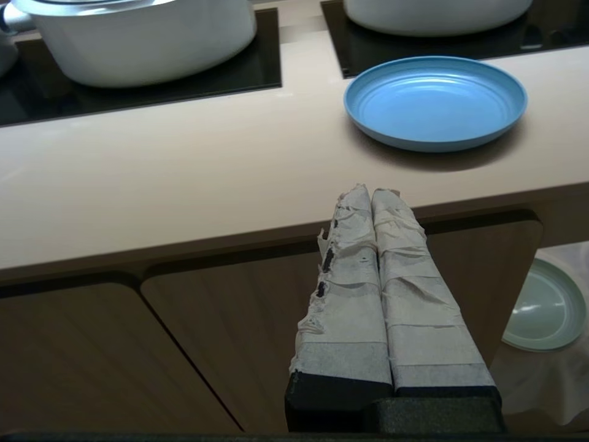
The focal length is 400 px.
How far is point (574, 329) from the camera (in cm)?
68.8
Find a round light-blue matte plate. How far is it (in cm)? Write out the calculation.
Position in the image: (427, 103)
Opposite edges: (345, 104), (526, 104)
Size in the image = 526 - 345 = 181 px
Actual size ≈ 19.2 cm
Distance = focal length * actual size / size in the image = 400 * 19.2 / 181 = 42.4 cm
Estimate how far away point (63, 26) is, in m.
0.504
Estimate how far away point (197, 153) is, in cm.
44.8
